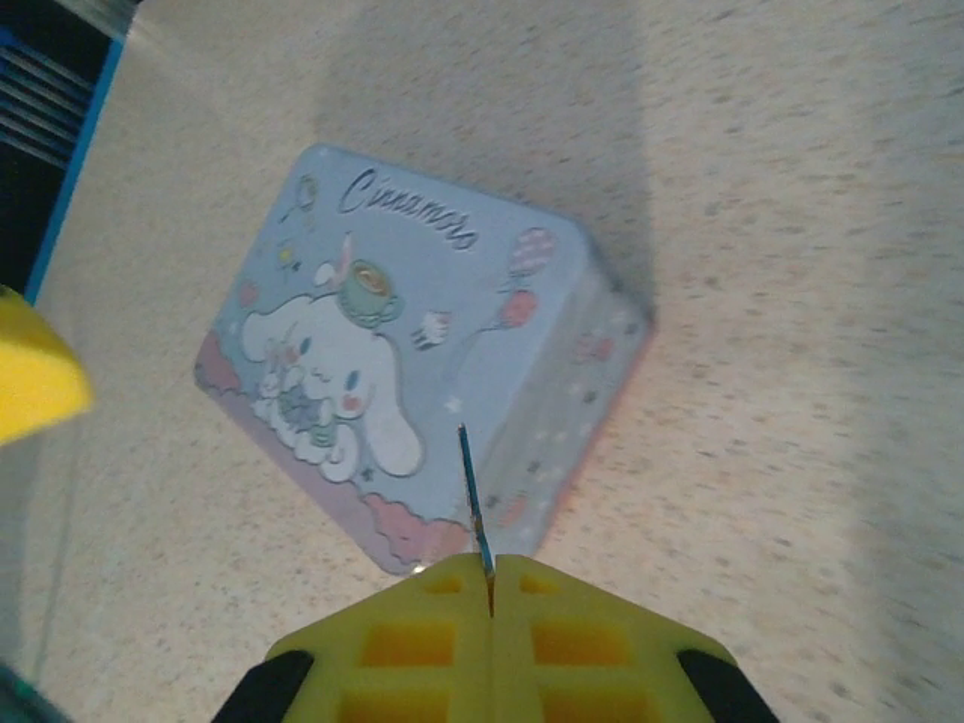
What does the pastel tin measure across?
127 millimetres wide.
